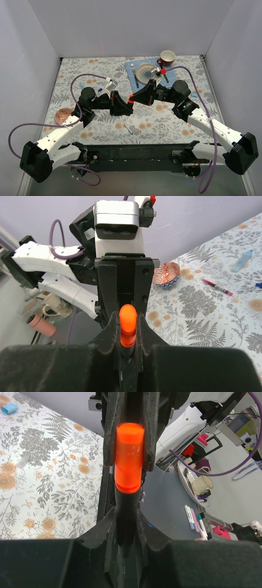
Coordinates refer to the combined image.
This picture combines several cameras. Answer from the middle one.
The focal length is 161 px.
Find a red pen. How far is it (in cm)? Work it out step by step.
Pixel: (217, 287)
Edges: (202, 280), (232, 295)
Size in pixels = sqrt((232 - 202)**2 + (295 - 280)**2) = 34 px
Real size ~ 11.2 cm
Depth = focal length * real size / size in pixels = 161 * 11.2 / 34 = 53.0 cm
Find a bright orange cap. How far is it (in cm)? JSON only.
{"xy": [128, 324], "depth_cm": 12.3}
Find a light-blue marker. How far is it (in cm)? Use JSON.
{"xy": [241, 261], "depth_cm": 51.5}
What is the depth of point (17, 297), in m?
2.478
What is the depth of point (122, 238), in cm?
17.6
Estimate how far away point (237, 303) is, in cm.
44.5
